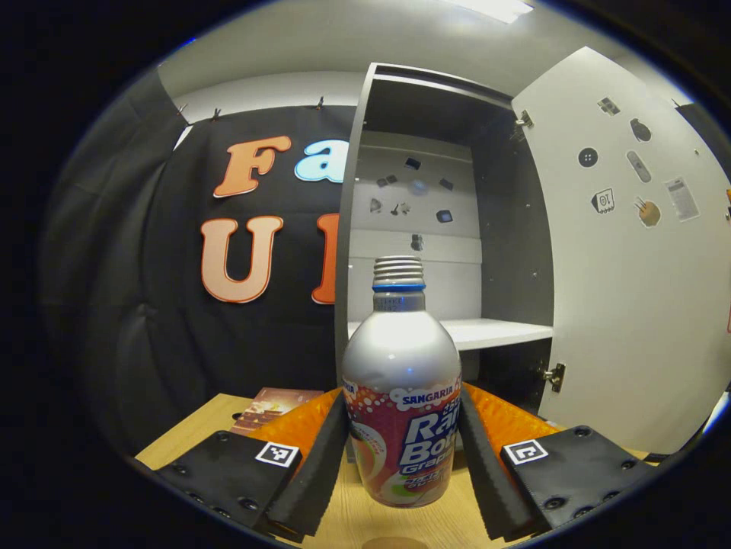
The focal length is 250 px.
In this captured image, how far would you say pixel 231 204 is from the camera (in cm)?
74.1

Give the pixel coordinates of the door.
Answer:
[638,266]

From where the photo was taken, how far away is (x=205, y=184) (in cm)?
74.4

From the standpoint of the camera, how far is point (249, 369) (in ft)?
2.24

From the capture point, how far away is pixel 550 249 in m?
0.34

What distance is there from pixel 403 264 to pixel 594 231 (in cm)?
34.9

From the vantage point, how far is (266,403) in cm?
45.1

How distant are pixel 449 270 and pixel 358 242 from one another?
0.24m

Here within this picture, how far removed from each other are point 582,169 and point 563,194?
6.7 centimetres

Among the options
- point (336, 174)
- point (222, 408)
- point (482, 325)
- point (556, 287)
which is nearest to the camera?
point (556, 287)

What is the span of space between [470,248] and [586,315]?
1.269 ft

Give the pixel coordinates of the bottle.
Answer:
(402, 380)

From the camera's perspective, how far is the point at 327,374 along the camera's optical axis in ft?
2.26

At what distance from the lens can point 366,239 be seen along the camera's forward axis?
1.908 feet

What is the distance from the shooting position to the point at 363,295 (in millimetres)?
571

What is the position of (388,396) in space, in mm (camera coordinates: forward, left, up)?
(88, -8, -57)

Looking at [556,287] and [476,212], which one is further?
[476,212]

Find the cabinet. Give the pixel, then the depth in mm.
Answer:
(440, 229), 607 mm

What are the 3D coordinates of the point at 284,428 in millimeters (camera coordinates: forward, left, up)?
(88, 41, -80)

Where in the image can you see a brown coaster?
[395,543]

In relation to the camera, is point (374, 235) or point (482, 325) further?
point (374, 235)
